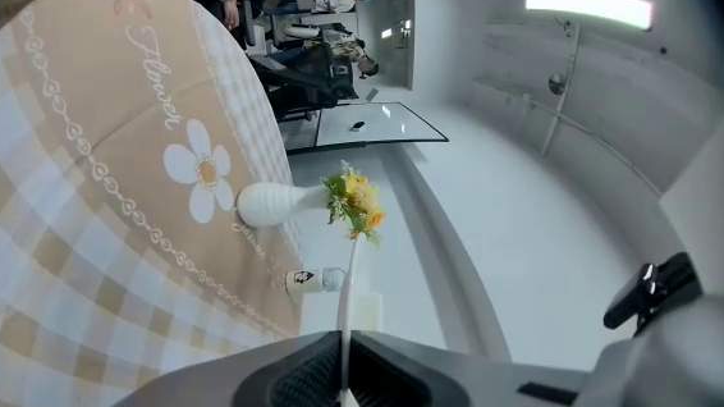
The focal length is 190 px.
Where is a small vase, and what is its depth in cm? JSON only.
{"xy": [264, 204], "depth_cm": 39.0}
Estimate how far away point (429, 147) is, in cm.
141.0
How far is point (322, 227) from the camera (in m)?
1.107
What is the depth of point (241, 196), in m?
0.394
